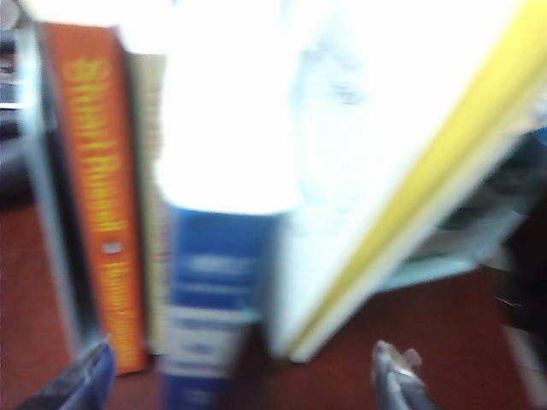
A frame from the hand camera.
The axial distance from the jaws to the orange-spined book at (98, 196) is 0.07 meters.
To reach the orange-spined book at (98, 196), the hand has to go left.
